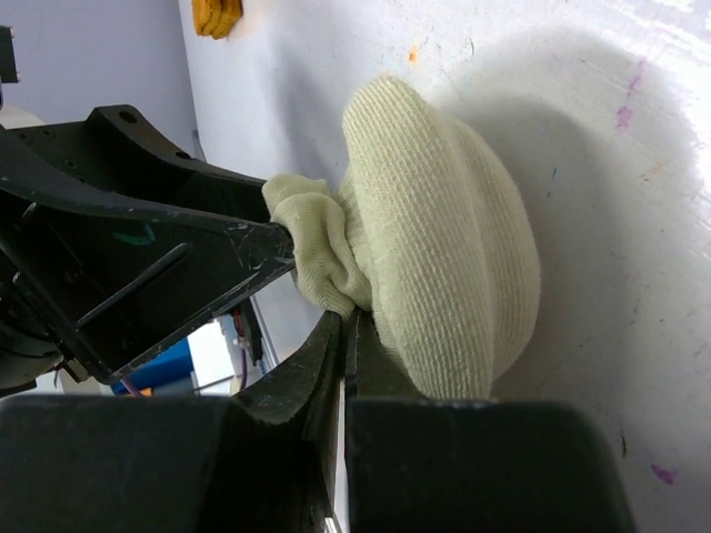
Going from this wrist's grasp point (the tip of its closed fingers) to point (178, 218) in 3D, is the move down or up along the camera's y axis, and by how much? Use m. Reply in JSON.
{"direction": "up", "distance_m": 0.033}

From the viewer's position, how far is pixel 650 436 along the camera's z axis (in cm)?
6.8

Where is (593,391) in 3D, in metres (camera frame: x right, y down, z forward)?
(0.040, 0.022, 0.076)

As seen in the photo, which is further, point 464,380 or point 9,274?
point 9,274

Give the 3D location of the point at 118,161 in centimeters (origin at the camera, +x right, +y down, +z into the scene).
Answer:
(-10.9, -4.5, 19.1)

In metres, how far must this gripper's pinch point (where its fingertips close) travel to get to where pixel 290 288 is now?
0.149

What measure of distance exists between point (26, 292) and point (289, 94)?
13.1 cm

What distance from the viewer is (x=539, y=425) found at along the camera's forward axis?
0.032 m

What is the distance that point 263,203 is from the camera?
0.575 ft

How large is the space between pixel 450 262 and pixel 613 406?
0.129ft

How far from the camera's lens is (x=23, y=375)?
20.4 centimetres

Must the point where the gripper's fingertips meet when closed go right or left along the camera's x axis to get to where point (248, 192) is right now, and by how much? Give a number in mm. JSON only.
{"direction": "left", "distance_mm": 42}

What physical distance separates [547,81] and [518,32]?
1.1 centimetres

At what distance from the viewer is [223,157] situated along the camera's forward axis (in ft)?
1.456

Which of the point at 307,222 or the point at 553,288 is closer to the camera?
the point at 553,288

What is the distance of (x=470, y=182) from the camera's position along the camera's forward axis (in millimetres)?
67

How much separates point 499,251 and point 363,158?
0.026m

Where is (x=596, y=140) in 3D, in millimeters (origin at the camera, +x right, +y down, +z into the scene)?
(35, -19, 65)

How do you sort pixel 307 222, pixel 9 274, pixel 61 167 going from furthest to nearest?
pixel 61 167 > pixel 9 274 > pixel 307 222

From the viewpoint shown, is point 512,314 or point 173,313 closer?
point 512,314

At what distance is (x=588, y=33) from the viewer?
0.206ft

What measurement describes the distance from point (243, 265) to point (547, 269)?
0.091 m

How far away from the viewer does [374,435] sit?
0.105 feet

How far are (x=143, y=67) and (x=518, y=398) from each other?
66.4cm

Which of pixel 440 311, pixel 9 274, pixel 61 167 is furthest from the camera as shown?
pixel 61 167

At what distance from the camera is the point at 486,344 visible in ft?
0.218

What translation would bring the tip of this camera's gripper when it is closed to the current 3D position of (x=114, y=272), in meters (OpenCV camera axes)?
(-0.082, -0.016, 0.003)
